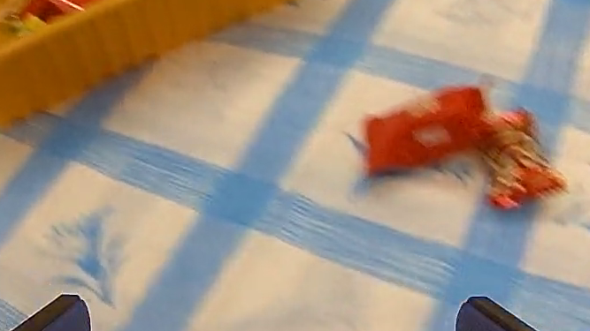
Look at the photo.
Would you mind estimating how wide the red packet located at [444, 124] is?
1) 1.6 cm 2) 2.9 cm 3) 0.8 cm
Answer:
2
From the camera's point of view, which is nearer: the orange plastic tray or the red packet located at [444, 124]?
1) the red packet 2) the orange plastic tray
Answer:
1
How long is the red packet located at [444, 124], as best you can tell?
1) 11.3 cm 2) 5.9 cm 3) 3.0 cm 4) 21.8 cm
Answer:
2
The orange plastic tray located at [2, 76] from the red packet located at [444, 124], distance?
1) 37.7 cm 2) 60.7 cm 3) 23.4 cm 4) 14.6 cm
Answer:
3
